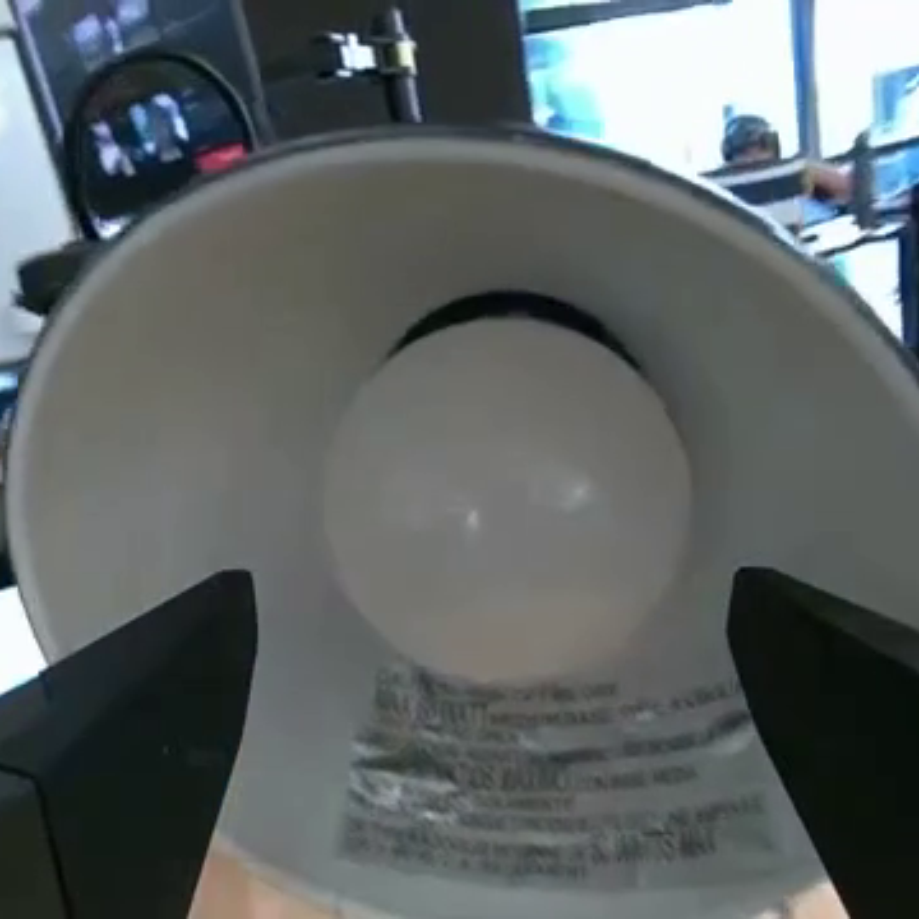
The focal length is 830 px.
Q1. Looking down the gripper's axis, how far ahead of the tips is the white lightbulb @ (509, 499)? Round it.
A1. 0.05 meters or so.

